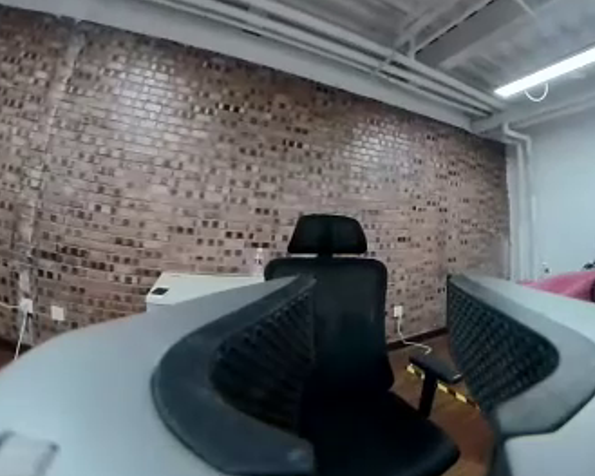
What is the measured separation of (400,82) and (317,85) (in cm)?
78.7

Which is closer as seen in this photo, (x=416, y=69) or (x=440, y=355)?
(x=416, y=69)

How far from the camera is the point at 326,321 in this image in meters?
1.113

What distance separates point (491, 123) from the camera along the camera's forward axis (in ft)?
7.894

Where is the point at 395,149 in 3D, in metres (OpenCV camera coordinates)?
(0.899, -0.810, 2.348)

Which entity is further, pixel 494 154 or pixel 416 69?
pixel 494 154

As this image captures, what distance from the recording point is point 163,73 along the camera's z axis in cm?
172.0

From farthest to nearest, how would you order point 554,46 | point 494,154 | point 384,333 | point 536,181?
point 494,154 → point 536,181 → point 554,46 → point 384,333

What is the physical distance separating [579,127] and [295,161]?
3.259 m

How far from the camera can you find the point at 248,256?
2.035 m

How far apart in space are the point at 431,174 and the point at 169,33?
265.8cm

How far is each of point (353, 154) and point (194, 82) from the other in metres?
1.385

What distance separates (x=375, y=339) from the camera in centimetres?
109.6

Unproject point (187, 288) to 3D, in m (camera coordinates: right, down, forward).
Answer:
(-0.611, 0.294, 1.610)

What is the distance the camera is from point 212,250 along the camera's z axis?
196.1 cm

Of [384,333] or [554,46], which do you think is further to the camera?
[554,46]

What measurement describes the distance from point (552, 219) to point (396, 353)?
235.4 centimetres

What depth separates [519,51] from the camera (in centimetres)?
162.1

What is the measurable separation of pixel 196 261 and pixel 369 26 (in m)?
2.359

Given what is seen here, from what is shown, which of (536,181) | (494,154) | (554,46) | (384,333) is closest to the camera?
(384,333)

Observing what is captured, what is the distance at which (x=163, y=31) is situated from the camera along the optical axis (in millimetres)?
1631

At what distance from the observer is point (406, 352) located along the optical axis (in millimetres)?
2380

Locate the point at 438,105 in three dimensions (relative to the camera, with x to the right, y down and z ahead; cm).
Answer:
(153.2, -142.0, 248.2)
